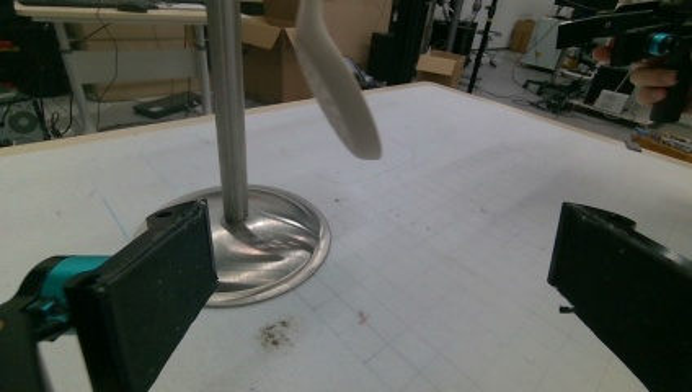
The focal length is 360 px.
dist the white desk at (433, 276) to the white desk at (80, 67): 193.1 centimetres
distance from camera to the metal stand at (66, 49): 154.5 centimetres
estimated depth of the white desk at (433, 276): 26.8 centimetres
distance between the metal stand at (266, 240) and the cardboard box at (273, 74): 210.9 centimetres
